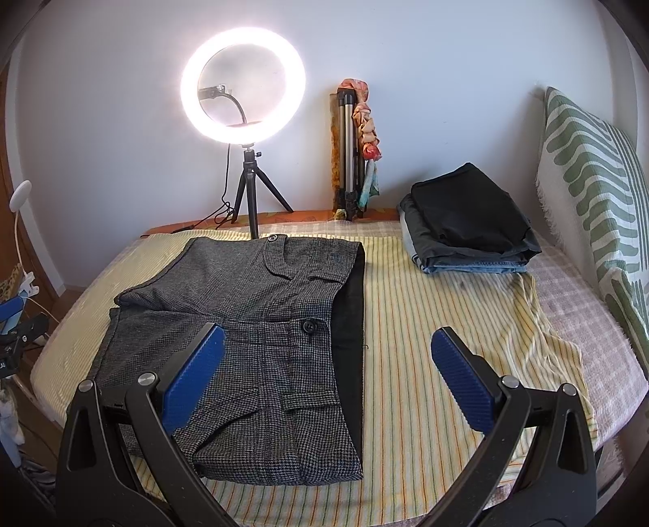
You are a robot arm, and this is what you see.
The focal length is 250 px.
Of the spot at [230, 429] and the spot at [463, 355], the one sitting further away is the spot at [230, 429].
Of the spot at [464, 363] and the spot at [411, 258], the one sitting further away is the spot at [411, 258].
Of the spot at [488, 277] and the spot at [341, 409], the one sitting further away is the spot at [488, 277].
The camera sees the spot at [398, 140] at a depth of 51.3 cm.
